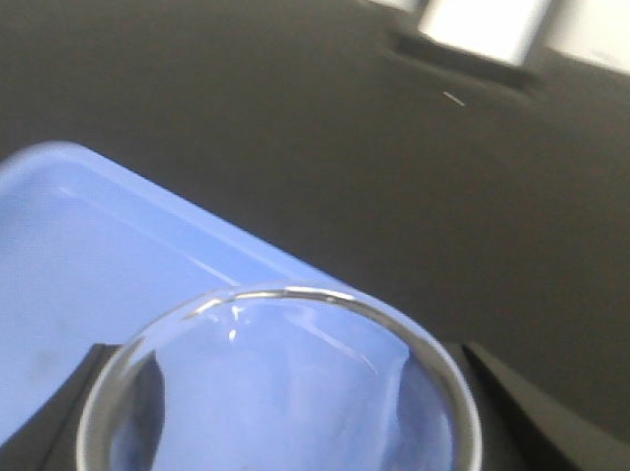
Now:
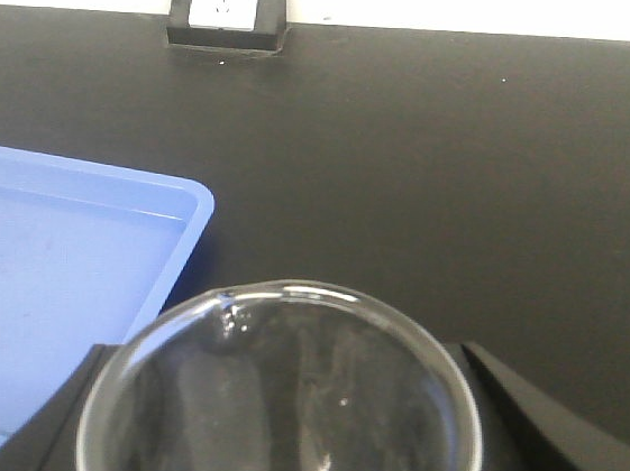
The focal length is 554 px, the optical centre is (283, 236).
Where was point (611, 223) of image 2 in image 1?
out of view
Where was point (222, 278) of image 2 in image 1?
out of view
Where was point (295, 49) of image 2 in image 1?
[555, 98]
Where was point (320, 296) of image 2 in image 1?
moved
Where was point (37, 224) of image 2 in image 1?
hidden
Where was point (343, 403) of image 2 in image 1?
moved
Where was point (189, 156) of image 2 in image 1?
[397, 251]
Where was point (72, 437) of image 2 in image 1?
on the gripper
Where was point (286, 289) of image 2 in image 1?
moved
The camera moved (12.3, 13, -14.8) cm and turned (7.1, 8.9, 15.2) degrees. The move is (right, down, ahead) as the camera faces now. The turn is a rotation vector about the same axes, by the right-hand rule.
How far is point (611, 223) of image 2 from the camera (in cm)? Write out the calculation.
Match in image 1: out of view, so can't triangulate
Depth ≈ 48.8 cm
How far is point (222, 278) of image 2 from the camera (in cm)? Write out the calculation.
Match in image 1: out of view, so can't triangulate
Depth ≈ 44.5 cm
